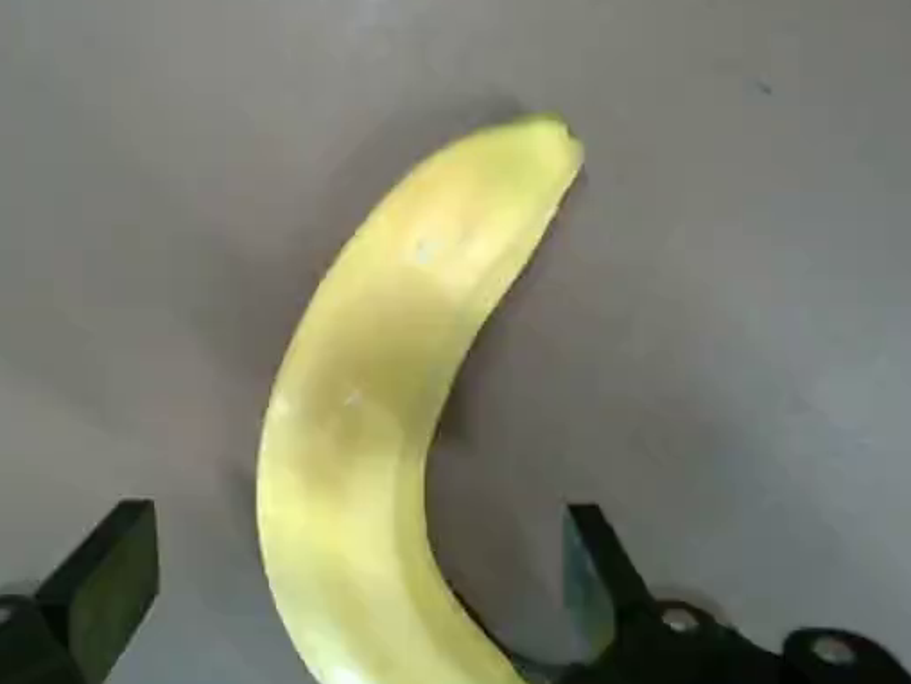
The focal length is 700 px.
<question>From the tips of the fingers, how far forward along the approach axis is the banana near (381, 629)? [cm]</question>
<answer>Looks like 0.7 cm.</answer>
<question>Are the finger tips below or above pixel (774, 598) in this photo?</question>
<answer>The finger tips appear above pixel (774, 598) in the photo.</answer>
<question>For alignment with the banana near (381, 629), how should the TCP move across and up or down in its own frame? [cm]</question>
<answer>Move 0.3 cm to the right and 3.3 cm down.</answer>
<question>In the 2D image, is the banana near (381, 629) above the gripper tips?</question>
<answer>No.</answer>
